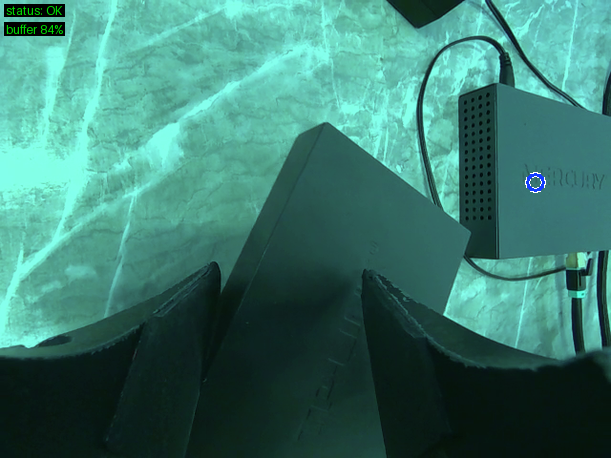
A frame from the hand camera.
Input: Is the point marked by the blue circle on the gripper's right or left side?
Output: Easy: right.
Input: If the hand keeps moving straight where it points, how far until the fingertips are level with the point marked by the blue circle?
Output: Roughly 3.4 in.
